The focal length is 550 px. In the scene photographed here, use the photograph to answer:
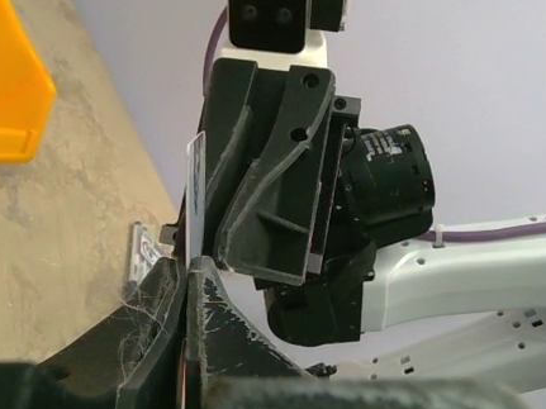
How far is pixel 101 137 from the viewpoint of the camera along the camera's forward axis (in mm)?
660

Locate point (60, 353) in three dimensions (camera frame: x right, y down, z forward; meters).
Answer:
(-0.032, 0.023, 0.080)

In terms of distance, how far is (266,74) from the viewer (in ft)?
0.876

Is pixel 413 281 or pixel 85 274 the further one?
pixel 85 274

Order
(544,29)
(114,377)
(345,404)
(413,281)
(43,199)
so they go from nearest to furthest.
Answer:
(345,404) < (114,377) < (413,281) < (43,199) < (544,29)

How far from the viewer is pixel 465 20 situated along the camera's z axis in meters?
0.713

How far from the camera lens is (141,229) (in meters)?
0.624

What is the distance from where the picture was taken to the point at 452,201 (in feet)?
2.390

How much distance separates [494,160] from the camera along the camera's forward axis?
0.718 meters

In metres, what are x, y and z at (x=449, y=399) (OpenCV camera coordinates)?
(0.010, 0.011, 0.034)

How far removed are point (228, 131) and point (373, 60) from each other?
54.9cm

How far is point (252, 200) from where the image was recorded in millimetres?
200

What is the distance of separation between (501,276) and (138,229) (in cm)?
38.8

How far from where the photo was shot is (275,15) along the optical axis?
0.893 feet

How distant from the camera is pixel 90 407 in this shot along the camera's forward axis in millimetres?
41

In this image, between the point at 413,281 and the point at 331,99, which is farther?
the point at 413,281

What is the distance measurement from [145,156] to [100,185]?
0.171 meters

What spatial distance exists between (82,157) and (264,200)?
432 mm

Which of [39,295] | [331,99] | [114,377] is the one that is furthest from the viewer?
[39,295]

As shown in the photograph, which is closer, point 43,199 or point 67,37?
point 43,199

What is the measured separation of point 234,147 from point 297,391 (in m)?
0.204

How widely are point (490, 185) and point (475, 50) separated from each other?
0.174 metres

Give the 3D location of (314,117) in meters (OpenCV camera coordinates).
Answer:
(0.018, -0.039, 0.241)
